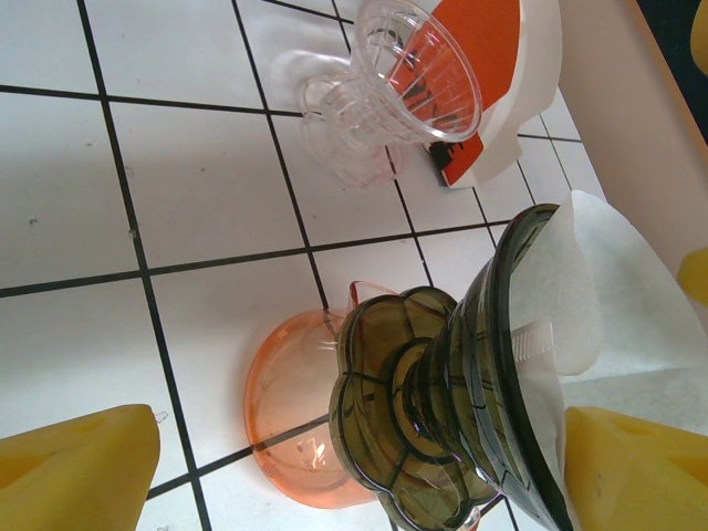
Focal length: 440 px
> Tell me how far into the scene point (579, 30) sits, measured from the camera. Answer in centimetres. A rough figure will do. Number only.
65
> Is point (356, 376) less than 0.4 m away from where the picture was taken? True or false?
True
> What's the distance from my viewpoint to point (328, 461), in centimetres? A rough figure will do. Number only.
24
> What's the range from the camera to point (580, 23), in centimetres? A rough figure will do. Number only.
64
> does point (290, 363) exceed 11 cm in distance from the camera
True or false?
True
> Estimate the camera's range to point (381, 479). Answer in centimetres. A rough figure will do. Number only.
15
